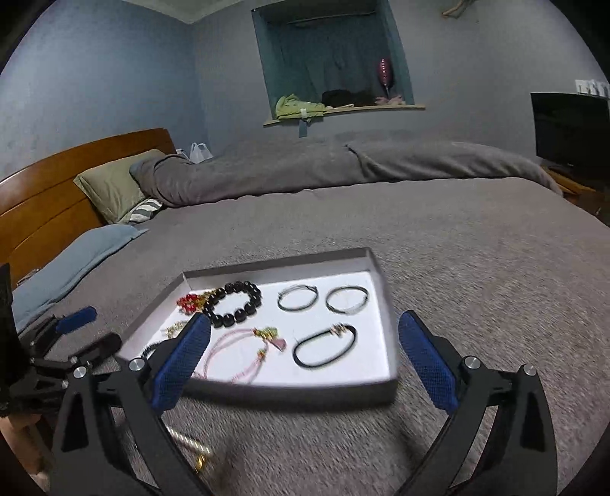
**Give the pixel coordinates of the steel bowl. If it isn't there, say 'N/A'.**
N/A

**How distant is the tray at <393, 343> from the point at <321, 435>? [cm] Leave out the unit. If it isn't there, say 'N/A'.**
8.8

